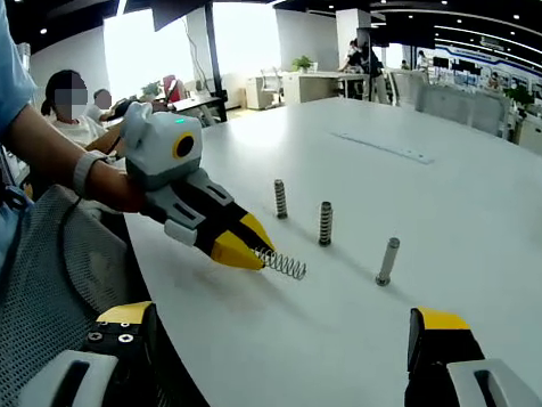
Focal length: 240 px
Quick check: how far is the spot at pixel [153, 67] from the spot at pixel [146, 247]?
(A) 113.7 inches
(B) 170.8 inches
Answer: B
Find the depth of the spot at pixel [146, 247].
(A) 6.6 inches
(B) 12.4 inches
Answer: B
With the spot at pixel [224, 390] as zero, what's the depth of the spot at pixel [320, 8]?
(A) 158.6 inches
(B) 261.3 inches
Answer: A
